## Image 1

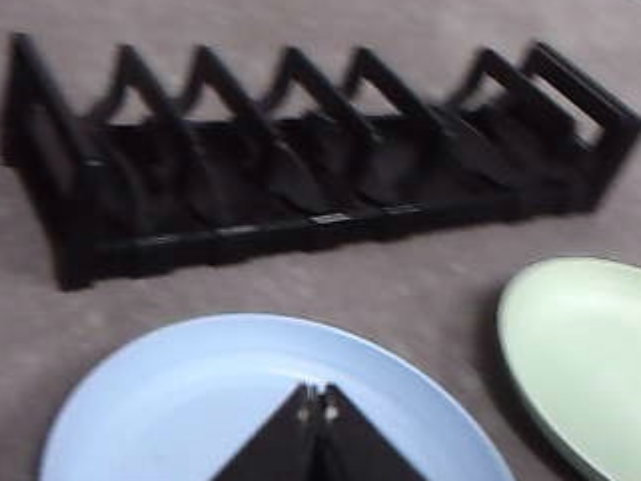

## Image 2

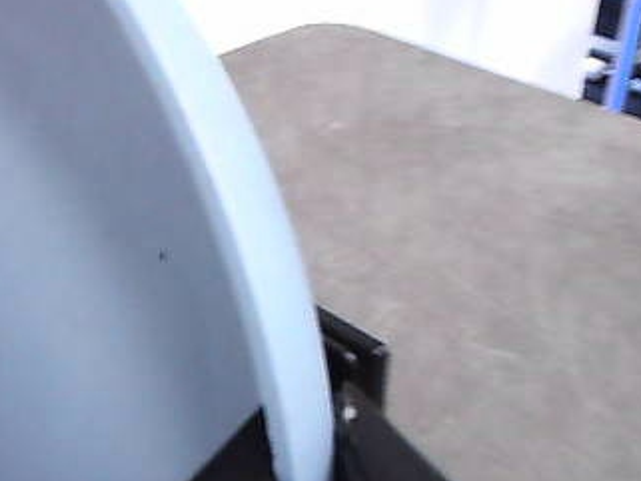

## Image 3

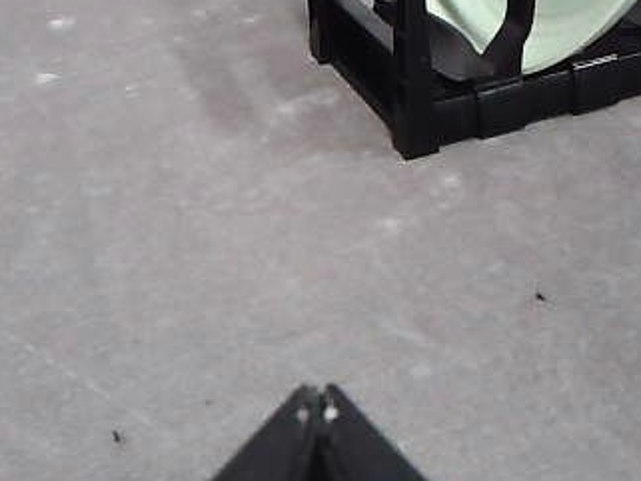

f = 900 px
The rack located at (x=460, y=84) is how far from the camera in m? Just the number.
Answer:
0.39
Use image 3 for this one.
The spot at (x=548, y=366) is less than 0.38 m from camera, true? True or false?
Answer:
true
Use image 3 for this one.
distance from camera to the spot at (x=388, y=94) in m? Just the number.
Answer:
0.40
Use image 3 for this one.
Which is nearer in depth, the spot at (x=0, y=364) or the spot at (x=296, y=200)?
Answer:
spot at (x=0, y=364)
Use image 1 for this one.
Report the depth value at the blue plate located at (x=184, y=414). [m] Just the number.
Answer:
0.40
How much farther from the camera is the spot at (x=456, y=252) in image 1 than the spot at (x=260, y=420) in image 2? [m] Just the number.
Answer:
0.46
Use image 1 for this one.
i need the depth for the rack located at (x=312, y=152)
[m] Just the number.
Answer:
0.58
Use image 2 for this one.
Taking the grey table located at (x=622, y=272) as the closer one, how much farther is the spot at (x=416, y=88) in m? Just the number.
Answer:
0.23
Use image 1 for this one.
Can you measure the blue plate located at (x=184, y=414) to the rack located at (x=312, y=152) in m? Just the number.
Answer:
0.23
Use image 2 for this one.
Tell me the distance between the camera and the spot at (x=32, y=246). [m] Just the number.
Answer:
0.18
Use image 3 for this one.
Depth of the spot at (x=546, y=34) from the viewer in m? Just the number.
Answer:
0.39
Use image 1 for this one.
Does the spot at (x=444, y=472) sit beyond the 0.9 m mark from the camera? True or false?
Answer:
false
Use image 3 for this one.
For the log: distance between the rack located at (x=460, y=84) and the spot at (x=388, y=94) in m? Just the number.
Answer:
0.03
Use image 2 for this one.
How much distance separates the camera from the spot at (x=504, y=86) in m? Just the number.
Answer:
0.81
